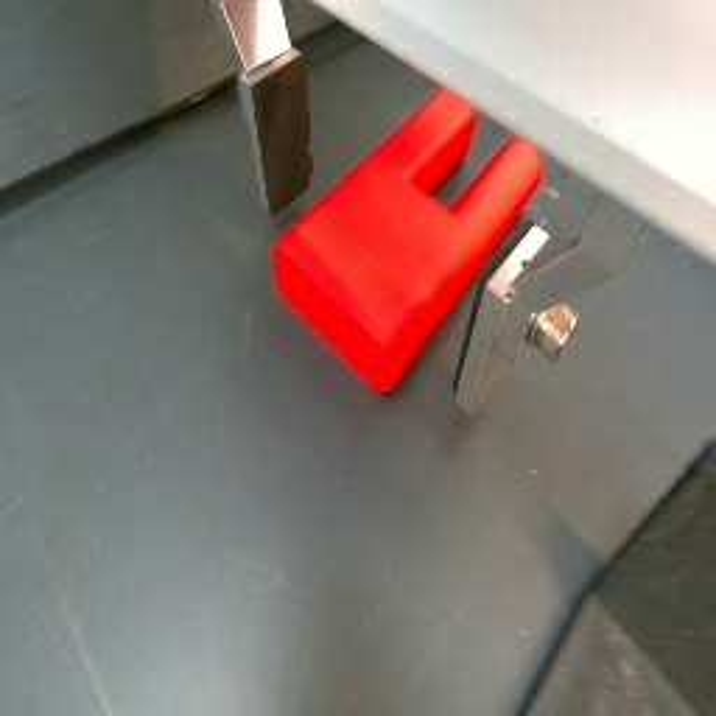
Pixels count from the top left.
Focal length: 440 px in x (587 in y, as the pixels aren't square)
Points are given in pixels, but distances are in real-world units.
Straight-line distance, the point at (x=633, y=152) to the point at (x=686, y=532): 7.8 cm.
The segment joining the point at (x=127, y=602) and the point at (x=373, y=247) has a length of 10.3 cm.
Of the pair the point at (x=633, y=152) and the point at (x=292, y=60), the one farther out is the point at (x=292, y=60).
The distance separating the point at (x=415, y=476) and the point at (x=292, y=60) is roughly 10.5 cm.
Between the point at (x=373, y=247) and the point at (x=686, y=532), the one more in the foreground is the point at (x=686, y=532).
The distance between the lens and the point at (x=166, y=272) is 15.8 cm.
